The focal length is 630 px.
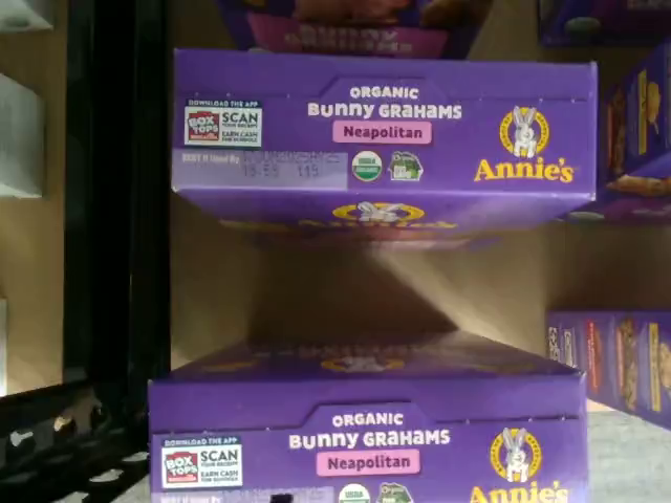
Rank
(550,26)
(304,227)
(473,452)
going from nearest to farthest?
(473,452), (304,227), (550,26)

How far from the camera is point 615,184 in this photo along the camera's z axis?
0.969 ft

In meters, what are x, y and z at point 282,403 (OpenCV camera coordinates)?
(-0.019, 0.044, 0.196)

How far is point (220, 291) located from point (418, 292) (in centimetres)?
12.7

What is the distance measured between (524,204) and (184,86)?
11.9 centimetres

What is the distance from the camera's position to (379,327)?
40.1 cm

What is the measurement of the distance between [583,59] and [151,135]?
272mm

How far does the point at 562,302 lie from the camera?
401 millimetres

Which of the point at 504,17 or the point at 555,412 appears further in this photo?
the point at 504,17

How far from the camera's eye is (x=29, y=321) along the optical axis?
0.401 m

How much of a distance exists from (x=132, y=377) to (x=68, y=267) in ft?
0.221

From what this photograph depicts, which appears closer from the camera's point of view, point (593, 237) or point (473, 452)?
point (473, 452)

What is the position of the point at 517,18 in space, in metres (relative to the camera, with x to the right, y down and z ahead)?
(0.109, -0.155, 0.403)

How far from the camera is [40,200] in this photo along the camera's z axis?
0.406 meters

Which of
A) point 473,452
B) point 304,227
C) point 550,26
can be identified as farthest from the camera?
point 550,26

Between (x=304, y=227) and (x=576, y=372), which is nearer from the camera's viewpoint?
(x=576, y=372)

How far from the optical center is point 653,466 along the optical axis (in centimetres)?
45.7

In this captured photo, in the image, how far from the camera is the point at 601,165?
0.305m

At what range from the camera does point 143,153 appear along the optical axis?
372 mm

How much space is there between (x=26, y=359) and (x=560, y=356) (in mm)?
327

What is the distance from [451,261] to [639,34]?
17.6cm

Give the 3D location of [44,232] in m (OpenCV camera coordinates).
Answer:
(-0.190, -0.020, 0.404)

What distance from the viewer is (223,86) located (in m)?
0.203
